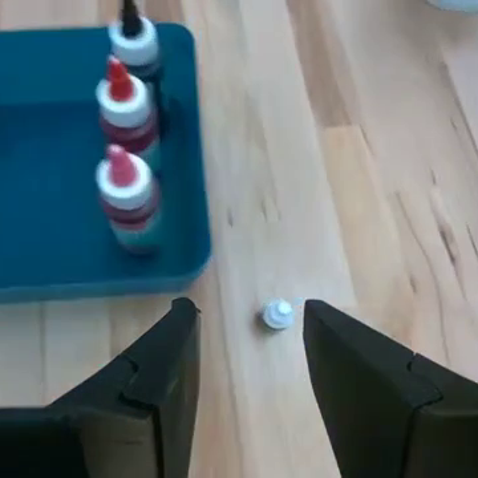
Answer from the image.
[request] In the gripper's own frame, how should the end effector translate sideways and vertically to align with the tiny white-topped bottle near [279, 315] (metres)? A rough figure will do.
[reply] 0.03 metres right, then 0.08 metres down.
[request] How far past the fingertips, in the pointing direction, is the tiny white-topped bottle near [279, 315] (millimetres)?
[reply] About 133 millimetres.
